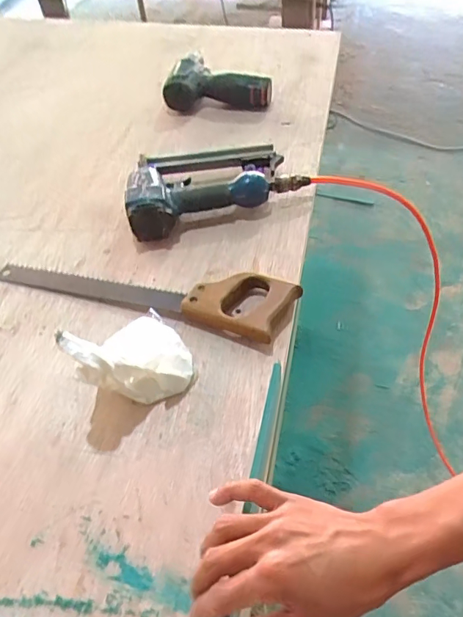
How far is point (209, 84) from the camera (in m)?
0.84
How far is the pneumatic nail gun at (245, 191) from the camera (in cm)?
67.8
